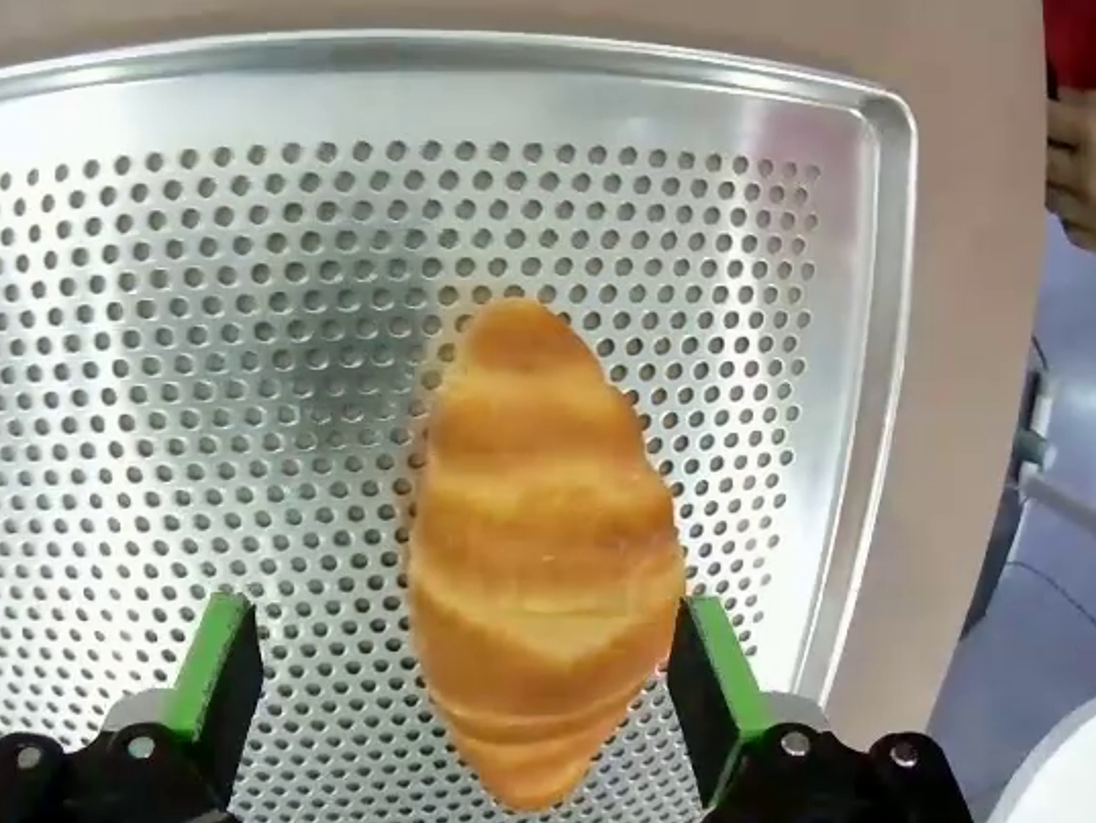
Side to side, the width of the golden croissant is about 0.063 meters.
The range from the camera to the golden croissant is 0.152 meters.
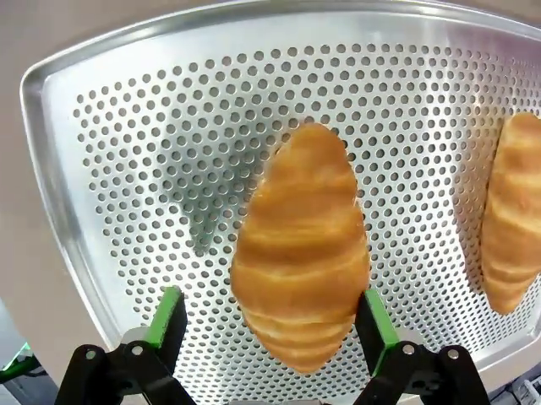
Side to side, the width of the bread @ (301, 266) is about 0.062 meters.
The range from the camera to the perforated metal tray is 0.142 meters.
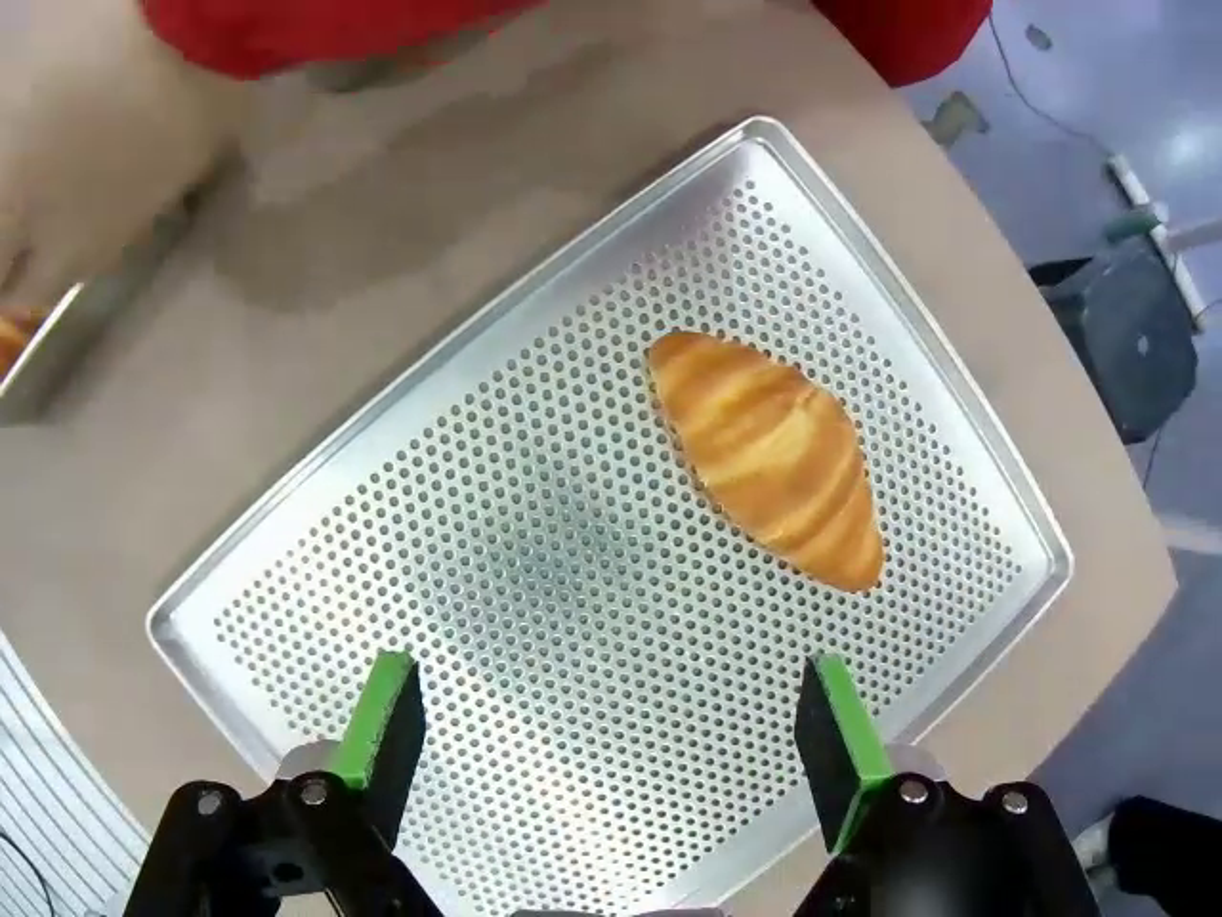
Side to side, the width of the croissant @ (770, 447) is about 0.064 meters.
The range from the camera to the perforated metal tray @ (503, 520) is 0.308 meters.
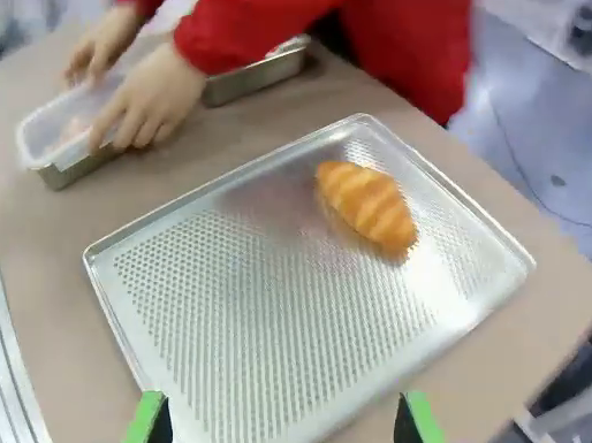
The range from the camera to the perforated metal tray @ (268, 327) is 0.391 meters.
